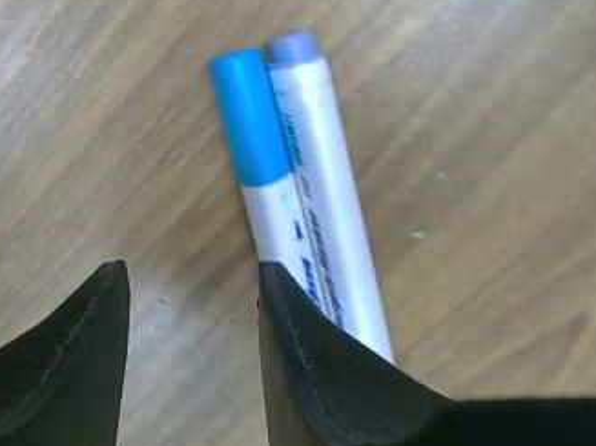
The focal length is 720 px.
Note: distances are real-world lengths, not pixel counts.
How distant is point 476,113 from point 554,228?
0.035 m

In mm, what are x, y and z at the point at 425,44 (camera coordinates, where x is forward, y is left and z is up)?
(167, -29, 41)

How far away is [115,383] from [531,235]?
108 mm

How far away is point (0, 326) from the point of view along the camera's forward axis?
180 millimetres

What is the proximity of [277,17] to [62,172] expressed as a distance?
0.064m

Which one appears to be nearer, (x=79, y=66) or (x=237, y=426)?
(x=79, y=66)

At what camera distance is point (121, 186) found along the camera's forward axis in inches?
6.76

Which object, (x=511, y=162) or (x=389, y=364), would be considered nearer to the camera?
(x=389, y=364)

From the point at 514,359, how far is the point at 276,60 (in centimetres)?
9.8

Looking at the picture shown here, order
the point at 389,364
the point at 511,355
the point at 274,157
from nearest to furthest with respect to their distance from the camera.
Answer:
the point at 389,364 → the point at 274,157 → the point at 511,355

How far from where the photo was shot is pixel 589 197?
0.180m

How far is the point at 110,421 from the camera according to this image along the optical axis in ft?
0.399

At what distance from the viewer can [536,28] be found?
0.167m

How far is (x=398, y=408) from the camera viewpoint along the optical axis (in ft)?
0.255

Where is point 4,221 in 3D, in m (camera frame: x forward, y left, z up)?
(0.172, 0.073, 0.000)

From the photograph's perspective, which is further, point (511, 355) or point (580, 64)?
point (511, 355)

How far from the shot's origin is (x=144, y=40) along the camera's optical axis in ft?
0.532

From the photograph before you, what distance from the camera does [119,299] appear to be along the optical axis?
13.1 cm

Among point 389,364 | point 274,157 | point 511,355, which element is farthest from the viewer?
point 511,355

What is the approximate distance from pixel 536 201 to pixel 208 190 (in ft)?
0.260

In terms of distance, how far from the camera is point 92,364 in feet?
0.338

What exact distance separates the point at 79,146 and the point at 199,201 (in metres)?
0.032

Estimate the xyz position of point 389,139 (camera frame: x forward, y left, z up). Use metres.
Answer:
(0.172, -0.021, 0.020)
